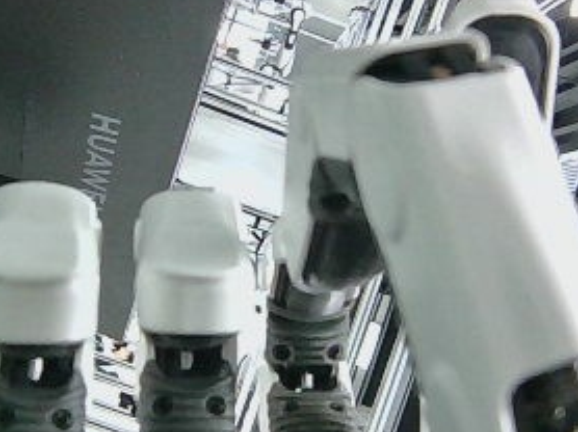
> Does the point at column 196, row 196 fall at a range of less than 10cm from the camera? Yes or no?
No.
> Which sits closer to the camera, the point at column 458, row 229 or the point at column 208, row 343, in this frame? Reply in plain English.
In this photo, of the point at column 458, row 229 and the point at column 208, row 343, the one closer to the camera is the point at column 458, row 229.
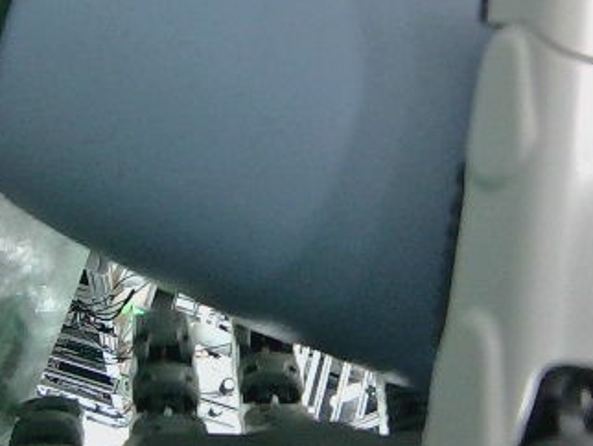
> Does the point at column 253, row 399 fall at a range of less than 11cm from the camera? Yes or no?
No.
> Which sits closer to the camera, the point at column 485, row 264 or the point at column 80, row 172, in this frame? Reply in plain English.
In this photo, of the point at column 485, row 264 and the point at column 80, row 172, the one closer to the camera is the point at column 485, row 264.
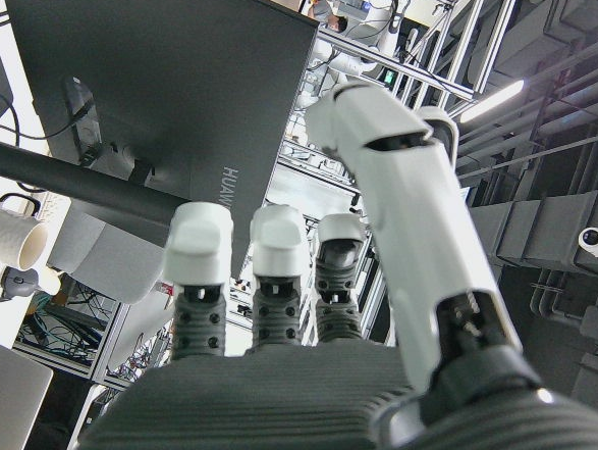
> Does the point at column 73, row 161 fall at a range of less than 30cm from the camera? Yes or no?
No.
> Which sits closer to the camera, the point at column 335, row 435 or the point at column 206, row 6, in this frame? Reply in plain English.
In this photo, of the point at column 335, row 435 and the point at column 206, row 6, the one closer to the camera is the point at column 335, row 435.
